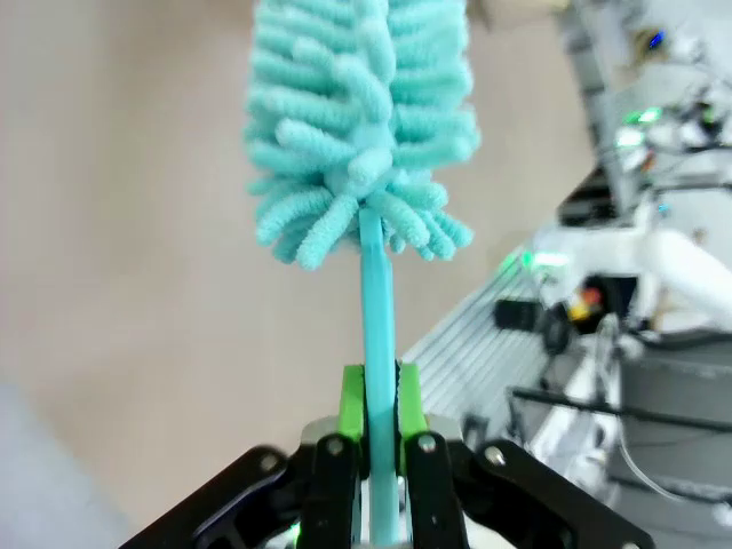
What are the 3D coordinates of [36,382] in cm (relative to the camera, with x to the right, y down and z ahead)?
(-26.0, 8.0, 24.6)

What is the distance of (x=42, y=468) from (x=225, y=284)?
0.783 feet

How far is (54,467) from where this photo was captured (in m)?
0.251

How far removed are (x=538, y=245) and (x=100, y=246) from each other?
968 millimetres

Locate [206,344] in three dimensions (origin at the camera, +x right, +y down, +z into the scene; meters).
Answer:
(-0.141, 0.057, 0.345)

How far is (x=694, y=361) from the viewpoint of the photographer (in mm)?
2948

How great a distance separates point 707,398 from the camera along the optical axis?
235.2 centimetres

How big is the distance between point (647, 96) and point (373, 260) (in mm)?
3363

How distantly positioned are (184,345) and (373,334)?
0.863 feet

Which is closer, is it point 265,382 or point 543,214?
point 265,382

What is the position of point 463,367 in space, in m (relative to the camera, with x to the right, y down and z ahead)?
(0.202, 0.181, 0.835)

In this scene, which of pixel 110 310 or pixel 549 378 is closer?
pixel 110 310

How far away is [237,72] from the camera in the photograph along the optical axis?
0.348m

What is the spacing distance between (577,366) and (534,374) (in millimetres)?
142

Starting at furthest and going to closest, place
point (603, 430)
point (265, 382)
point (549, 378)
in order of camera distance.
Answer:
1. point (603, 430)
2. point (549, 378)
3. point (265, 382)

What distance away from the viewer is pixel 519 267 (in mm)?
977

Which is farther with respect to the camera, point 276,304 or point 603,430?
point 603,430

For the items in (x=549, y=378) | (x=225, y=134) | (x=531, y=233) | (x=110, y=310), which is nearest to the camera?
(x=110, y=310)

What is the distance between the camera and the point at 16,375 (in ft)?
0.770

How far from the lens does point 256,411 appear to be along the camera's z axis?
0.381 m

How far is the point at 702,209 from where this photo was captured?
9.118ft

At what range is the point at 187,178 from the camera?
32.7cm

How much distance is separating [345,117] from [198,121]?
0.916 ft
